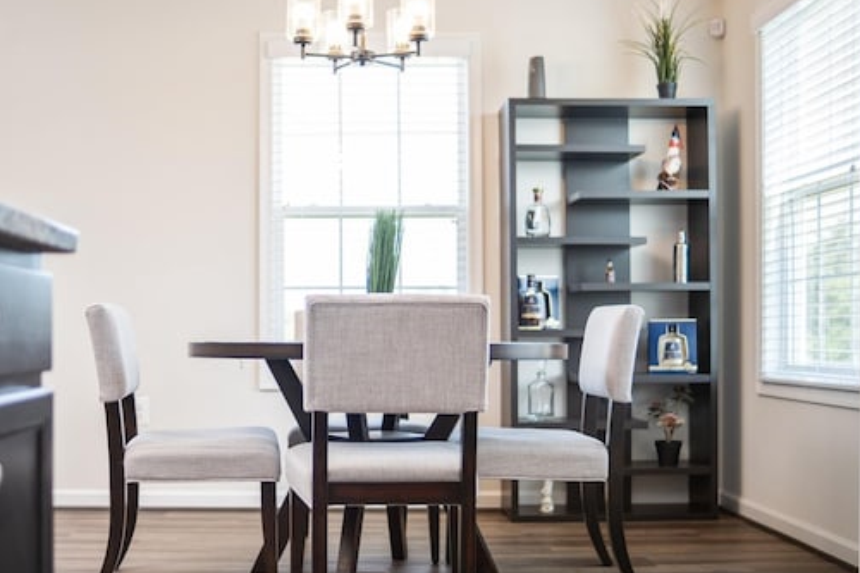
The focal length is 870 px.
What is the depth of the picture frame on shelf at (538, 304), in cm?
405.5
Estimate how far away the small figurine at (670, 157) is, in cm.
405.1
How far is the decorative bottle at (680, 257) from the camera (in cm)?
402.7
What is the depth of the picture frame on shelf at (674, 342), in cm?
403.9
